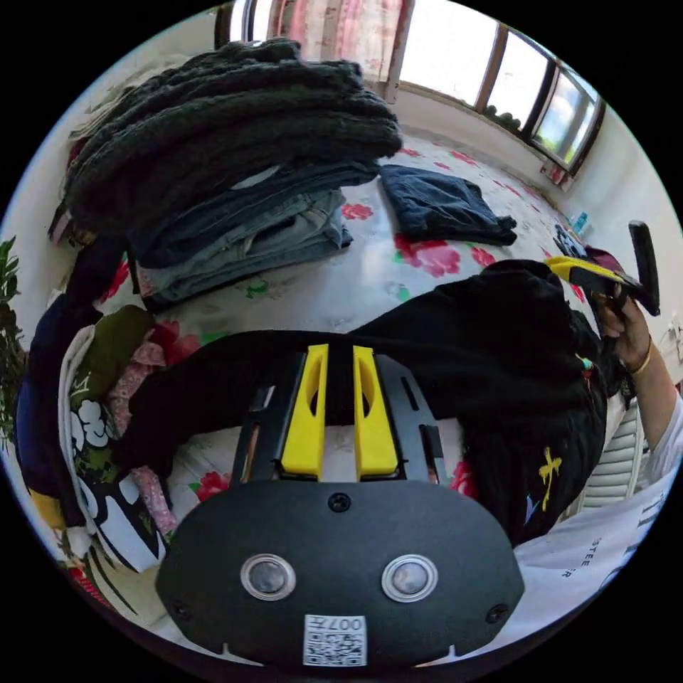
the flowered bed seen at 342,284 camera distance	31.1 cm
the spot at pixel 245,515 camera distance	4.0 cm
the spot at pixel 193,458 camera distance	20.1 cm
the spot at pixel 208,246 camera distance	20.0 cm
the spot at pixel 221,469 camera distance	20.2 cm
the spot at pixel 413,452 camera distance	6.5 cm
